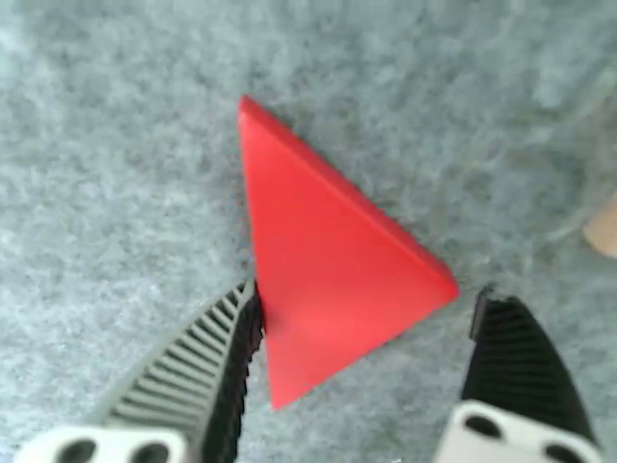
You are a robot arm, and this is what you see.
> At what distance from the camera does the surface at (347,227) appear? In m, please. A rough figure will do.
0.10 m
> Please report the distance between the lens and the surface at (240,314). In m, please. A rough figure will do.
0.11 m
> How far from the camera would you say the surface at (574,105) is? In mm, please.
91 mm
